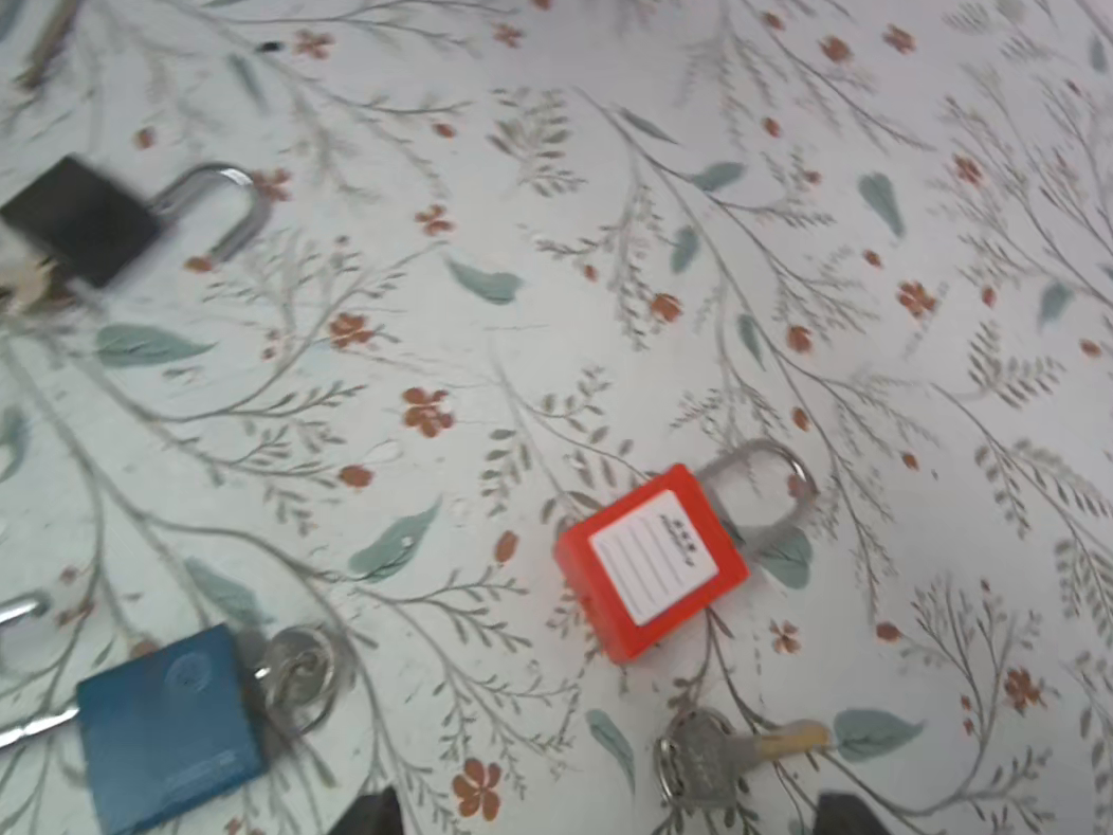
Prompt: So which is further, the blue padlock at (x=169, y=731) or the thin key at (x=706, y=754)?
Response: The thin key

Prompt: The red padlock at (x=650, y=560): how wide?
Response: 3.8 cm

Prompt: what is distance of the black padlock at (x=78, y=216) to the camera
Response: 21.1 cm

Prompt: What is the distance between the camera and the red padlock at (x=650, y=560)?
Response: 20.6 cm

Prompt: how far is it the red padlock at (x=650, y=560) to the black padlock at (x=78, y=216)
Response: 19.4 cm

